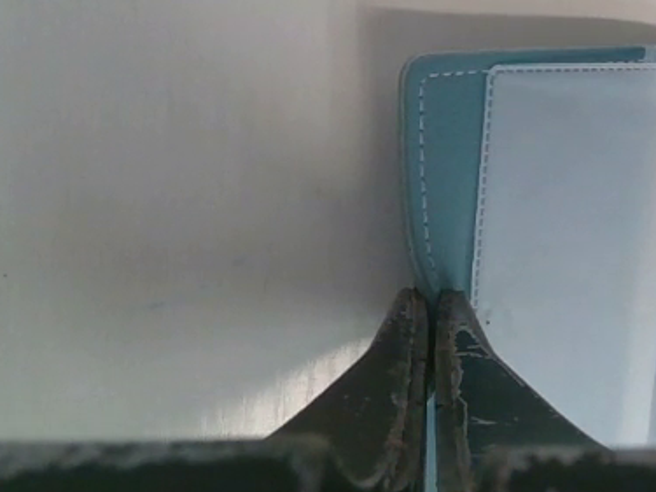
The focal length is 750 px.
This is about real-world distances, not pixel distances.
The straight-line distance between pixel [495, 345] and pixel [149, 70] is 85 mm.
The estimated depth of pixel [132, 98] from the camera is 128 mm.
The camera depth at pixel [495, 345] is 155 mm.
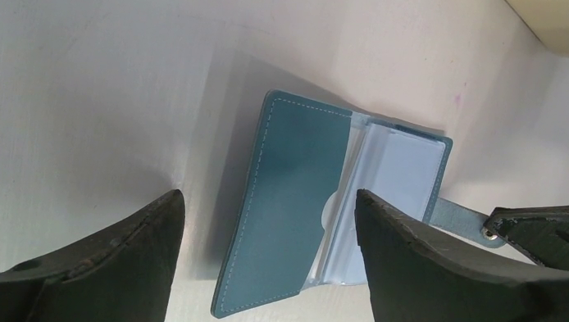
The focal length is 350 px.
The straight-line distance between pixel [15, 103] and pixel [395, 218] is 128 mm.
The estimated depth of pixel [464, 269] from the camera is 70 mm.
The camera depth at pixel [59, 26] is 112 mm.
